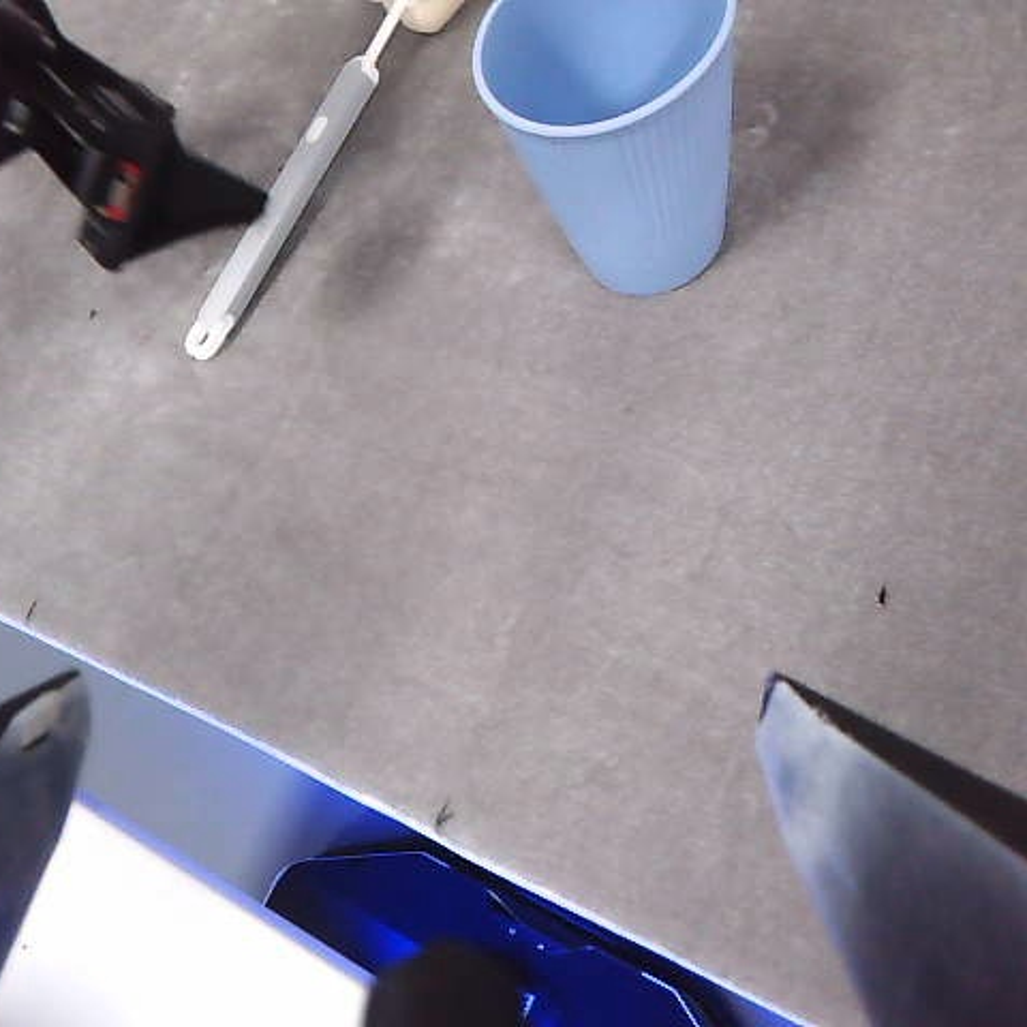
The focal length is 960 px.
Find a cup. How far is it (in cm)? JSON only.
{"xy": [610, 90], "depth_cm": 35.7}
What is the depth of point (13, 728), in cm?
9.5
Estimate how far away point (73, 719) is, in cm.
10.9
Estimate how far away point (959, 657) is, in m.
0.295
